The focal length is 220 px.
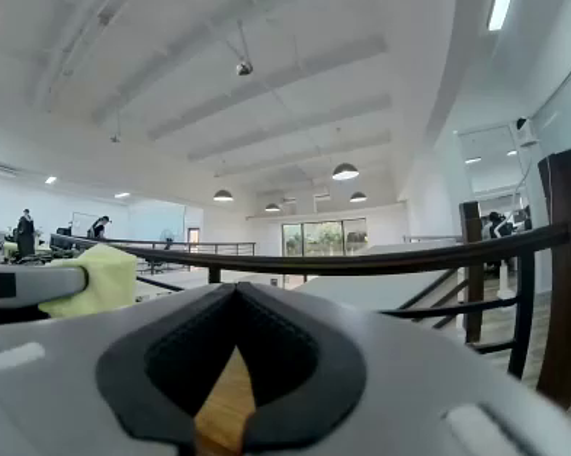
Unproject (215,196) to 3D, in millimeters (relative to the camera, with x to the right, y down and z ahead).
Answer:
(-1772, -767, 5395)

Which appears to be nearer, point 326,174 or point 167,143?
point 167,143

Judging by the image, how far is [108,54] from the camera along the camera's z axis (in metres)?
1.86

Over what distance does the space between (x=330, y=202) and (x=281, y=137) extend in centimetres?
266.2

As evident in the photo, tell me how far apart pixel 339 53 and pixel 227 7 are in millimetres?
1897

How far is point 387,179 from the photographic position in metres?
6.31

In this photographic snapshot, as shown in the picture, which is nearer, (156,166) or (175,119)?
(175,119)

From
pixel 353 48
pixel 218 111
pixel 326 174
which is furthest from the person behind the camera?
pixel 326 174

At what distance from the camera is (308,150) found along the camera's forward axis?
18.818ft

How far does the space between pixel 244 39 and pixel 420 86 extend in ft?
7.26

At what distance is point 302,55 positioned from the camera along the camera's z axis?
280.3 cm

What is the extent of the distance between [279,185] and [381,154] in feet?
10.49

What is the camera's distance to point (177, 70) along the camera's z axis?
266.0cm

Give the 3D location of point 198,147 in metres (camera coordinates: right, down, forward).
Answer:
(-2.276, -2.098, 5.198)

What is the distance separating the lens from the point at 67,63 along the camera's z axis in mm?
1495

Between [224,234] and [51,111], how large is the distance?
537.8cm

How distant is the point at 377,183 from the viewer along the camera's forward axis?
20.993 ft

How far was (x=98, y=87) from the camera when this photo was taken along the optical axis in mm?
2437

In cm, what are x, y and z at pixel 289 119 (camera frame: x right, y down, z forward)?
(17.0, -235.3, 449.0)

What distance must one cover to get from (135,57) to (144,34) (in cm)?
49.7

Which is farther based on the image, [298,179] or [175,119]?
[298,179]

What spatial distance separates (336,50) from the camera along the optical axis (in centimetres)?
274.4

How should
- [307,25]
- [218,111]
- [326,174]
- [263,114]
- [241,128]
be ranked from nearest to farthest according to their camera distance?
1. [307,25]
2. [218,111]
3. [263,114]
4. [241,128]
5. [326,174]
